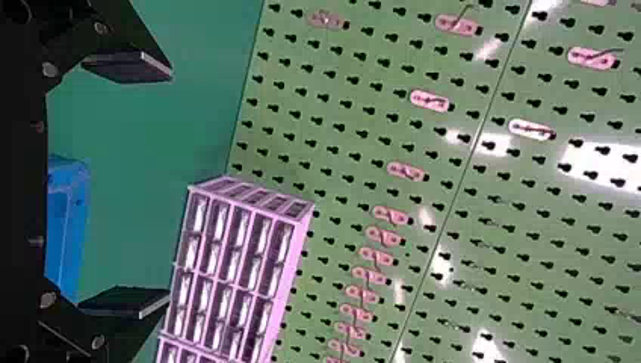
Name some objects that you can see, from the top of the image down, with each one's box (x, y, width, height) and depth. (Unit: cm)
1. green metal pegboard: [230, 0, 411, 363]; 66.7 cm
2. pink pegboard hook: [307, 9, 38, 21]; 65.5 cm
3. pink pegboard hook: [435, 15, 44, 21]; 61.8 cm
4. pink pegboard hook: [567, 47, 56, 24]; 58.7 cm
5. pink pegboard hook: [410, 89, 41, 24]; 64.8 cm
6. pink pegboard hook: [508, 118, 48, 23]; 63.3 cm
7. blue plastic box: [45, 156, 44, 148]; 22.3 cm
8. pink pegboard hook: [387, 162, 39, 20]; 68.0 cm
9. pink drawer organizer: [157, 177, 156, 186]; 60.3 cm
10. pink pegboard hook: [372, 206, 38, 19]; 70.1 cm
11. pink pegboard hook: [366, 225, 36, 23]; 71.2 cm
12. pink pegboard hook: [360, 247, 35, 19]; 72.2 cm
13. pink pegboard hook: [352, 266, 35, 18]; 73.3 cm
14. pink pegboard hook: [346, 286, 33, 18]; 74.6 cm
15. pink pegboard hook: [339, 304, 34, 18]; 75.9 cm
16. pink pegboard hook: [336, 322, 31, 18]; 76.8 cm
17. pink pegboard hook: [328, 339, 33, 18]; 77.9 cm

